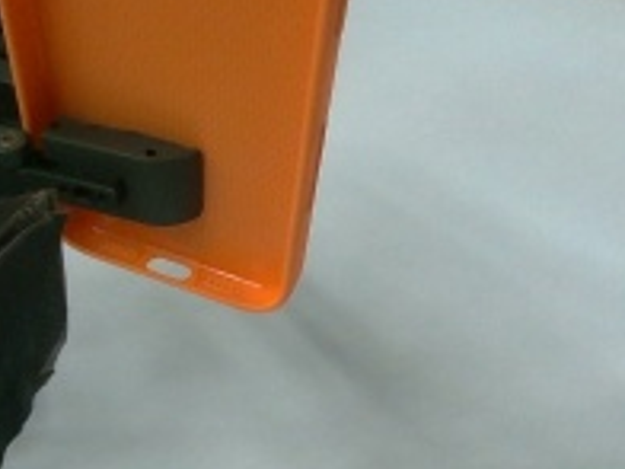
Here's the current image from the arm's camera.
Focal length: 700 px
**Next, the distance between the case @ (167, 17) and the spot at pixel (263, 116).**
Just about 30 mm.

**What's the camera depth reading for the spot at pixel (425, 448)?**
262 mm or so.

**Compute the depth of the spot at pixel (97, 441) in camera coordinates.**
Around 304 mm.

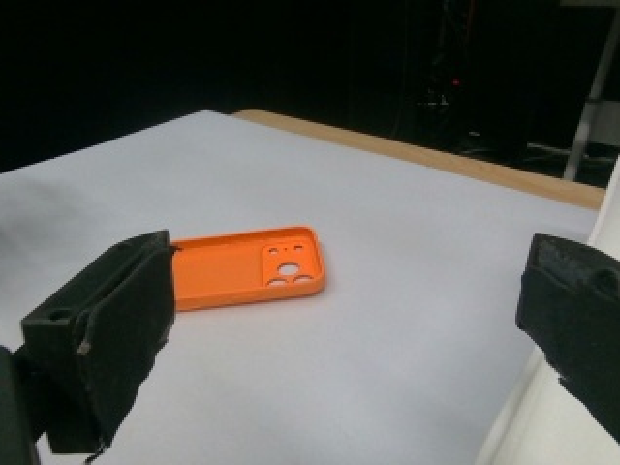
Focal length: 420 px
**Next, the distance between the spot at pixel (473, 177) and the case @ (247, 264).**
Just about 295 mm.

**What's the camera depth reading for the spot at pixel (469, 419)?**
212 mm or so.

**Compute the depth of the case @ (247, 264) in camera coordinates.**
Around 326 mm.

